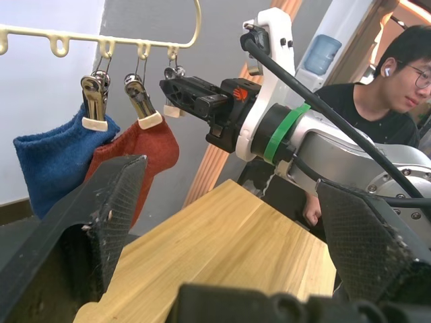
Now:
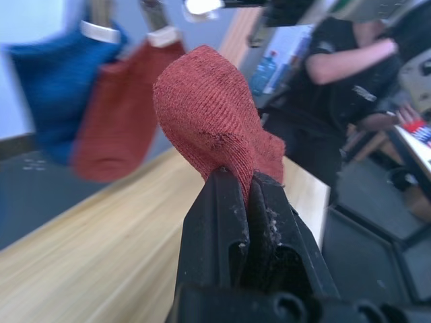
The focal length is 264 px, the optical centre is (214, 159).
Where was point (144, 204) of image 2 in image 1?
[138, 278]
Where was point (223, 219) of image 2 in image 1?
on the gripper
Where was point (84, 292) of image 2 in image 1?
out of view
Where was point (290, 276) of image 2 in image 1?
on the gripper
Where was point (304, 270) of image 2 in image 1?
on the gripper
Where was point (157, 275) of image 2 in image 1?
out of view
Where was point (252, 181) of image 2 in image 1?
on the gripper
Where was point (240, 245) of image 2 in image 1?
on the gripper
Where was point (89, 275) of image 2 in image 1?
out of view
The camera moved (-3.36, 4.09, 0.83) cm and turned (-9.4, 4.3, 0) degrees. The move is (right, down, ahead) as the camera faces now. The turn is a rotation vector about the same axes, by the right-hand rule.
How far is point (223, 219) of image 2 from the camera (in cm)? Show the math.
In image 1: it moves with the camera, so can't triangulate
Estimated depth ≈ 6.3 cm
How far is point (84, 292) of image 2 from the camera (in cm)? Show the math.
In image 1: out of view, so can't triangulate
Estimated depth ≈ 24.2 cm
